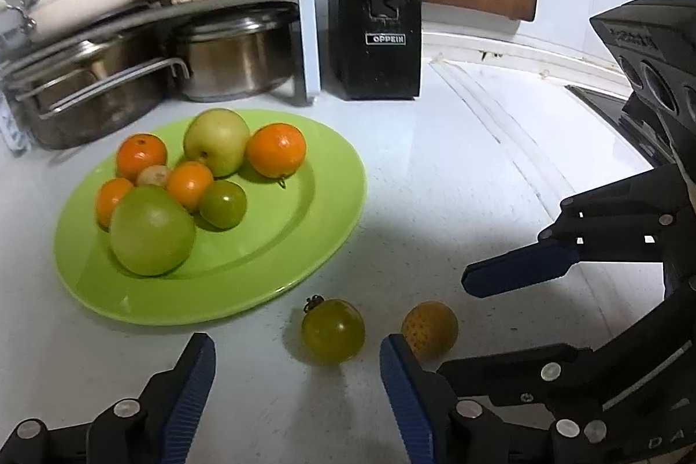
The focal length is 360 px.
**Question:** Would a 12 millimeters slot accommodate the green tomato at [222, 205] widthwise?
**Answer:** No

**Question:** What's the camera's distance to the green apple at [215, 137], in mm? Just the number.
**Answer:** 231

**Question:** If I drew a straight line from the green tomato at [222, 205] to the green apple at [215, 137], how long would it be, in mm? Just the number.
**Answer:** 57

